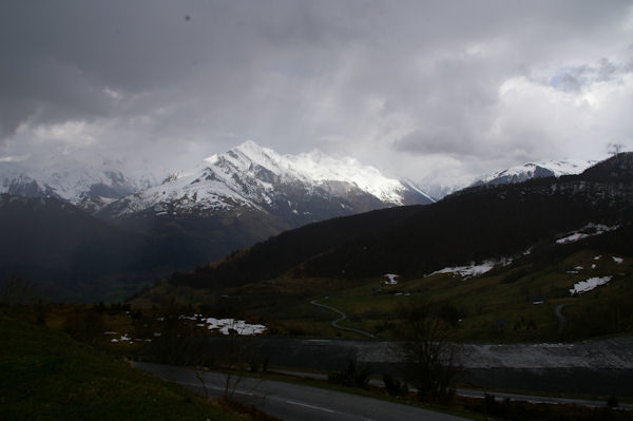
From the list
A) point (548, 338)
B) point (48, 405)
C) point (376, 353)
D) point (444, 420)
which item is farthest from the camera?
point (548, 338)

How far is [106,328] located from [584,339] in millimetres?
84569

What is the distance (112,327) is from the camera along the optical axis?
79.7 metres

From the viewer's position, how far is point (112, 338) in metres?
72.5

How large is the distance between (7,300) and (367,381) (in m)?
72.3

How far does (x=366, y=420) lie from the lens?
24.8 meters

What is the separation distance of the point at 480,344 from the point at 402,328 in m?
21.1

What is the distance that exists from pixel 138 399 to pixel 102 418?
2877 millimetres

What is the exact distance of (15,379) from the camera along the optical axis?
758 inches

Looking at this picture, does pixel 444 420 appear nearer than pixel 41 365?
No

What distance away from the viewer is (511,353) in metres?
57.8

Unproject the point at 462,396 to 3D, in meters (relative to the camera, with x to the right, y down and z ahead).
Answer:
(15.04, 19.11, 41.50)

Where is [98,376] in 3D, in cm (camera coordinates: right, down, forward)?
(-1152, 876, 2133)

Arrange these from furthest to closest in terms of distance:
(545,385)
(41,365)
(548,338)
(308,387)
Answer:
(548,338) > (545,385) > (308,387) > (41,365)

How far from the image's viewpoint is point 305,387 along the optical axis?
116 feet

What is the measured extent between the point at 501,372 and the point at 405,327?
19840mm

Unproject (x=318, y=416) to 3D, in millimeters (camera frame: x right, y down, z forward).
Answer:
(101, 13145, 25766)

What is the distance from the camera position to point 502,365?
5559 centimetres

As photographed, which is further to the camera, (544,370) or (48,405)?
(544,370)

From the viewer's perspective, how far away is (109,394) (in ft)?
59.7

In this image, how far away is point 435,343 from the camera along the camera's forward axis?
44375 mm

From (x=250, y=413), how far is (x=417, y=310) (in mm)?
23957

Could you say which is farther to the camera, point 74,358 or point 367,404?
point 367,404
